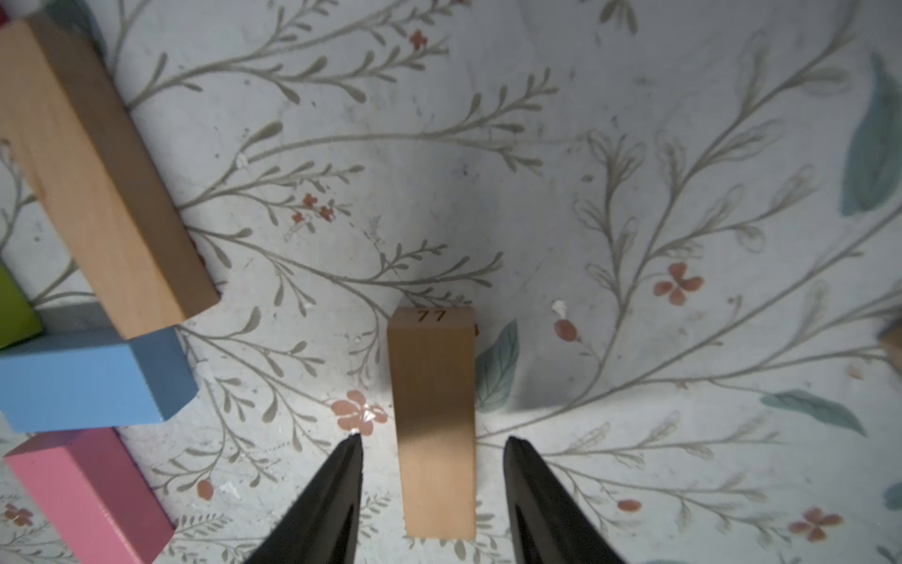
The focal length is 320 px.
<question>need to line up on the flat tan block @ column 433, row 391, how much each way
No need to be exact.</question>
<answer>Left: 0 centimeters and up: 2 centimeters.</answer>
